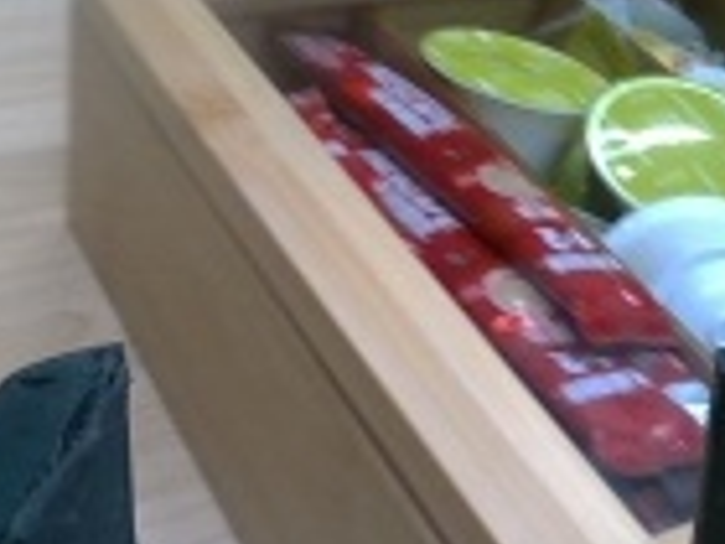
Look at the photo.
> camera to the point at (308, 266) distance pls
21.0 centimeters.
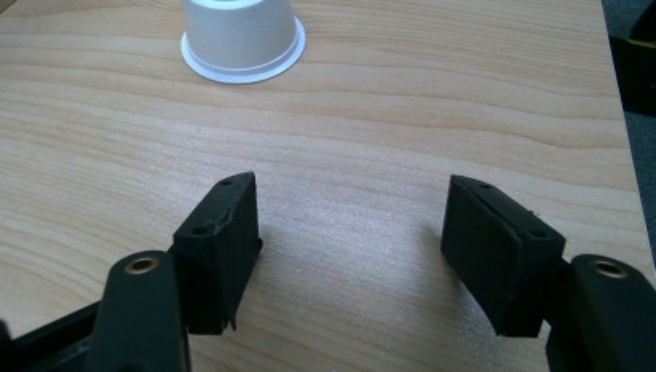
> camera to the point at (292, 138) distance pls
12.6 centimeters.
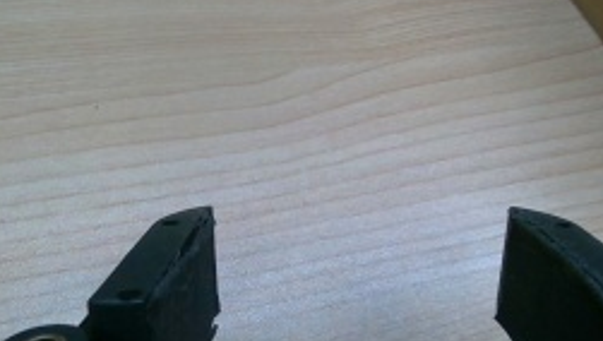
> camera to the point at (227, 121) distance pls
15.7 centimeters.
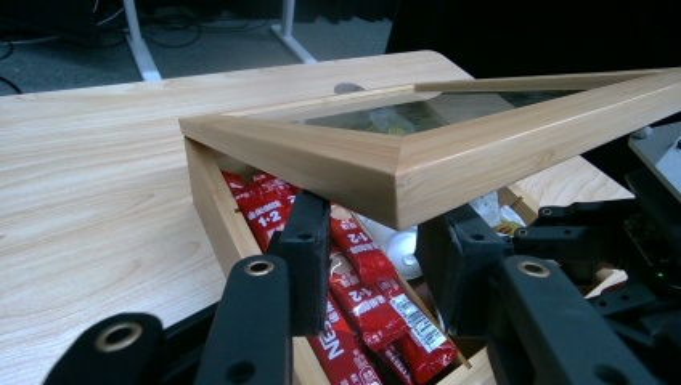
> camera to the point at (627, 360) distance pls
4.7 centimeters.
